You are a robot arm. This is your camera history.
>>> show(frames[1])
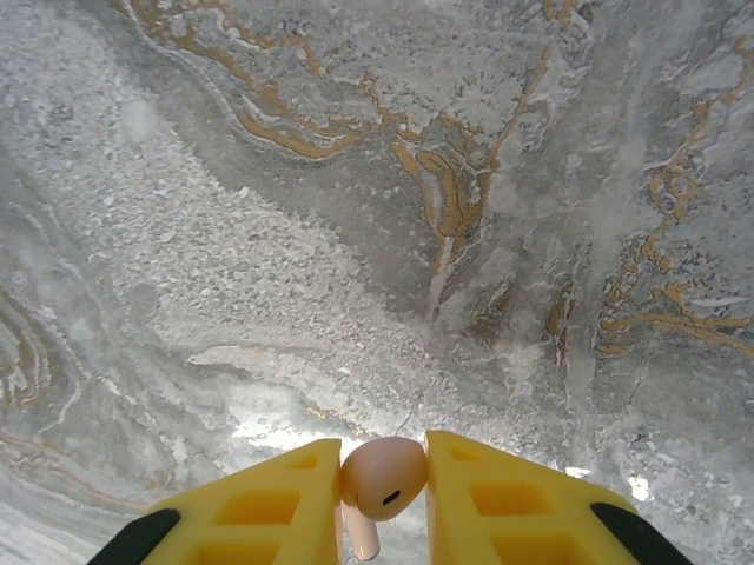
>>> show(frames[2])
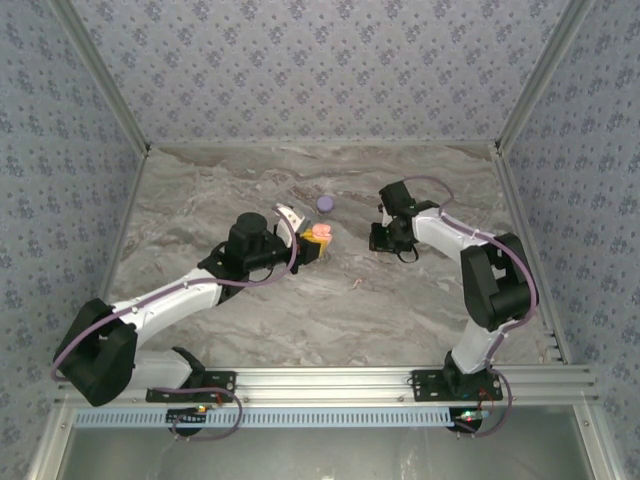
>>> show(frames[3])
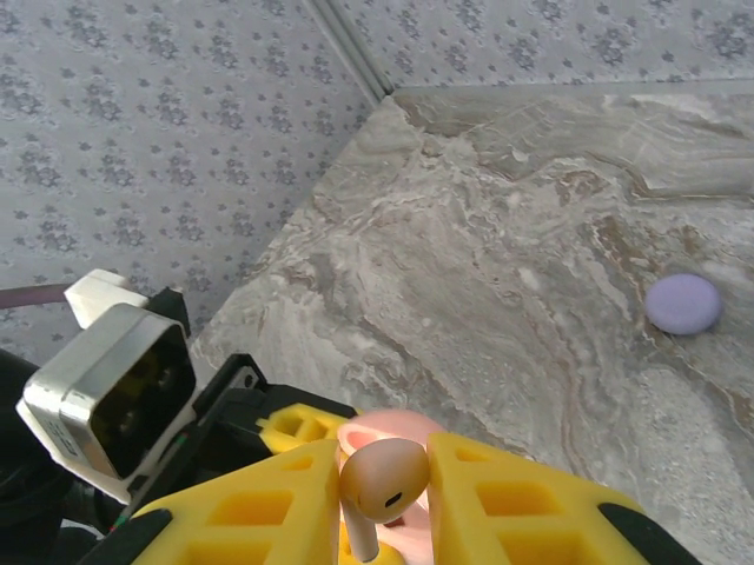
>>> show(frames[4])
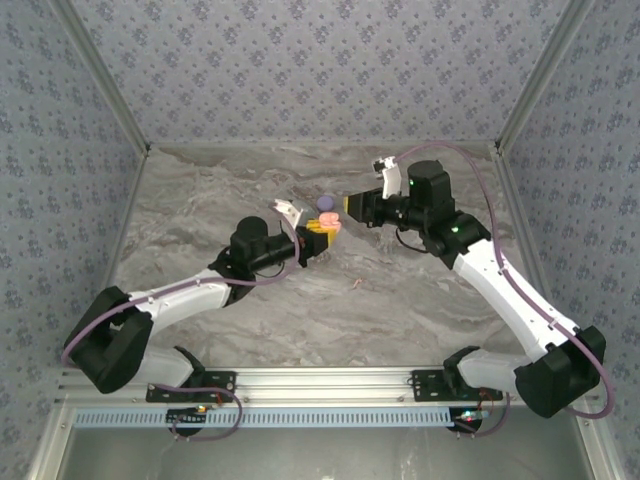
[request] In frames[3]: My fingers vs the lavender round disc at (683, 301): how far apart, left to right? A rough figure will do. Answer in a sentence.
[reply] Measured sideways from the fingers, the position of the lavender round disc at (683, 301) is 232 mm right.
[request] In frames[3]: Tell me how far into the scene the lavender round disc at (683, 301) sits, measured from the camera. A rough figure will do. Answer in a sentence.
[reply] Looking through the camera, the lavender round disc at (683, 301) is about 347 mm away.
